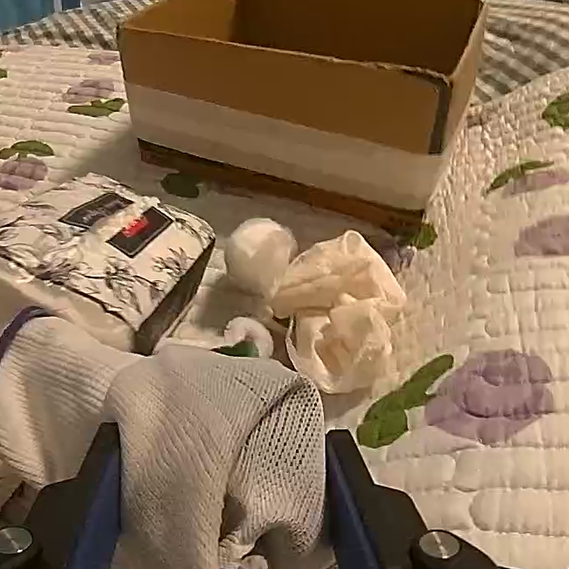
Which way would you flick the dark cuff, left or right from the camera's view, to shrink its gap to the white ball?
Right.
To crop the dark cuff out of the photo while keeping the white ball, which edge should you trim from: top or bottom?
Bottom.
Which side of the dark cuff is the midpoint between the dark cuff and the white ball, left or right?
Right.
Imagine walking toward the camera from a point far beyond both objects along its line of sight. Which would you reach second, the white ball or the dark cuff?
The dark cuff.
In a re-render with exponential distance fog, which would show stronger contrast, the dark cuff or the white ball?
The dark cuff.
